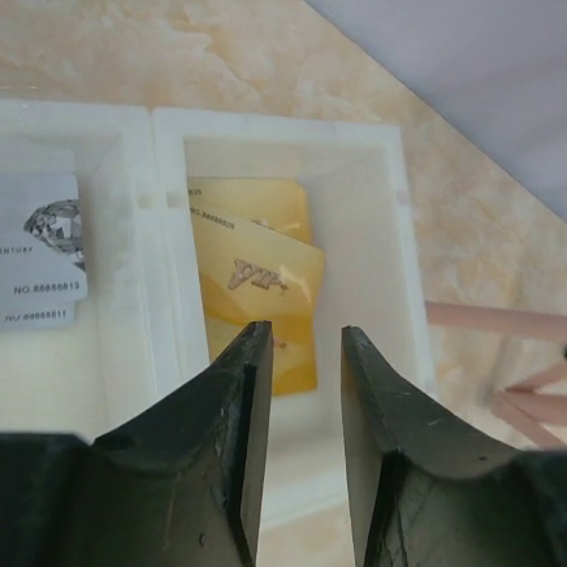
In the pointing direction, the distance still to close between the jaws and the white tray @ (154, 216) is 6.3 cm.
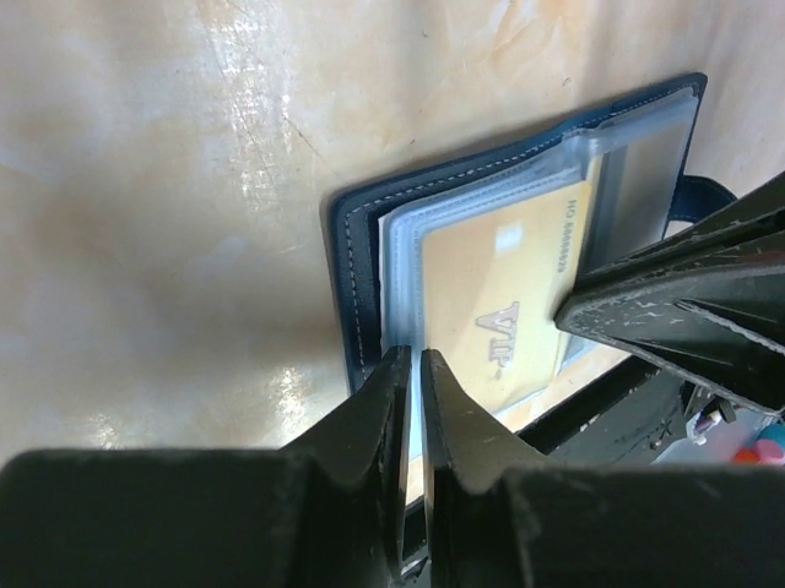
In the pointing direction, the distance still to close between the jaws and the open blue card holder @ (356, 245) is 0.8 cm.
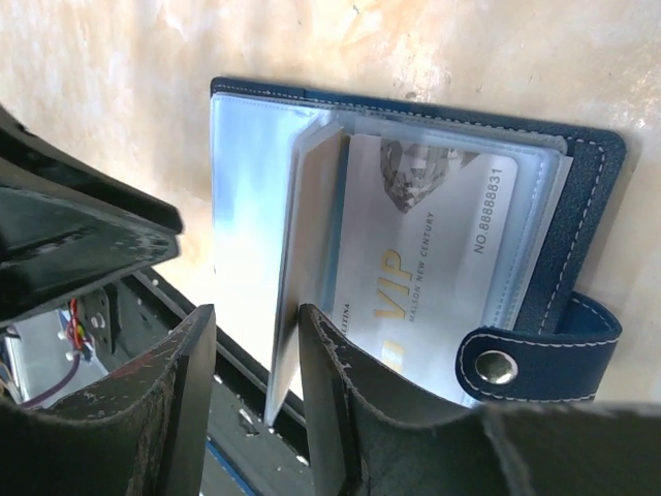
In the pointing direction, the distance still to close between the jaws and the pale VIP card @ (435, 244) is 1.0 cm.
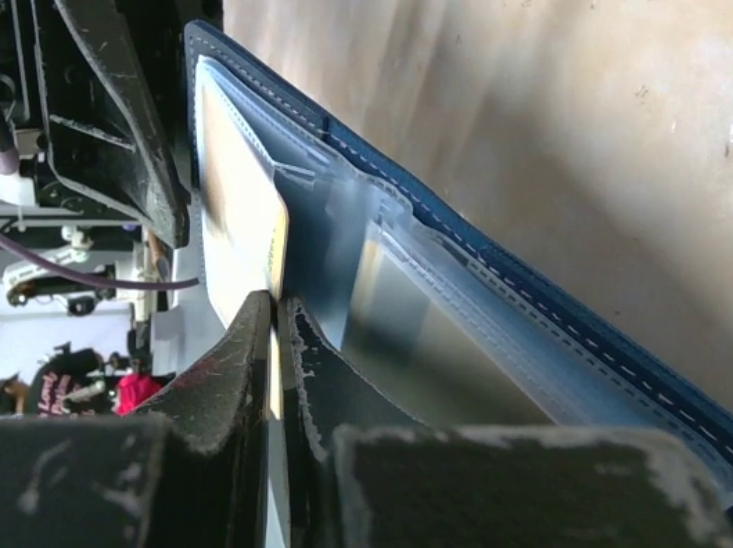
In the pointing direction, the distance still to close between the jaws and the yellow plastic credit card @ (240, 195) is 2.9 cm.
